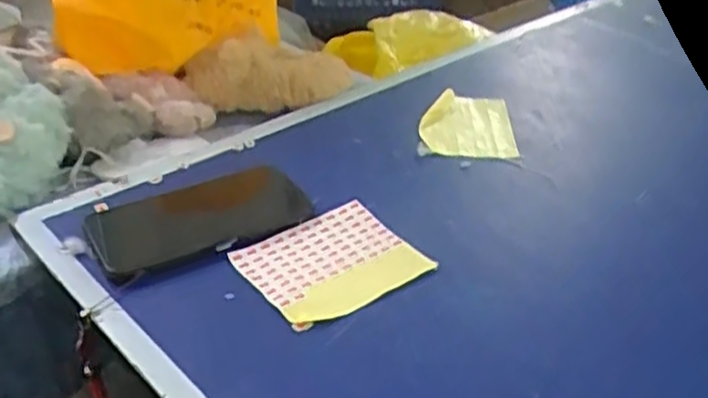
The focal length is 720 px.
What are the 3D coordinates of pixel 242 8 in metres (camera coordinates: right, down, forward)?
(-0.122, -0.208, 0.785)

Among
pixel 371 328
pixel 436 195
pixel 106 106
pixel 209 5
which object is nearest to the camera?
pixel 371 328

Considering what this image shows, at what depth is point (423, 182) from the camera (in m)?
0.630

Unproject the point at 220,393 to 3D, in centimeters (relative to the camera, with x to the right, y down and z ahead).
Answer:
(-8.1, 11.8, 43.4)

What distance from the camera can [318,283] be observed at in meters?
0.512

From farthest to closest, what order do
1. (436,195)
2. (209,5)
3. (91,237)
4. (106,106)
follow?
1. (209,5)
2. (106,106)
3. (436,195)
4. (91,237)

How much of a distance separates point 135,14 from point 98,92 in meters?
0.095

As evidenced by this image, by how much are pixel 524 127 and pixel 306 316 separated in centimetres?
34.6

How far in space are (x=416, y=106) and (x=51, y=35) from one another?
38.9 centimetres

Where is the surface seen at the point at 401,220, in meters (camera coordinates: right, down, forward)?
(0.039, 0.017, 0.579)

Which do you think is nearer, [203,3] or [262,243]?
[262,243]

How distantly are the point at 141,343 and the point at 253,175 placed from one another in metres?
0.186

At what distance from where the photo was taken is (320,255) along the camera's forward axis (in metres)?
0.532

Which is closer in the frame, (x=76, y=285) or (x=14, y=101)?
(x=76, y=285)

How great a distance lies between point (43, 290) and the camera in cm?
56.1

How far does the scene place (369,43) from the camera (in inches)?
49.20

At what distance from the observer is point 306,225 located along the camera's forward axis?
557 mm

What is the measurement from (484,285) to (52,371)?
1.219 ft

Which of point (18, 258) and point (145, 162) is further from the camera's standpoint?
point (145, 162)

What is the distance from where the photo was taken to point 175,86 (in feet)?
2.553

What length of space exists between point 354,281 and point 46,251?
0.748ft

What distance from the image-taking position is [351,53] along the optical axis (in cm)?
126.7

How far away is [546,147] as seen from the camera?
685 mm
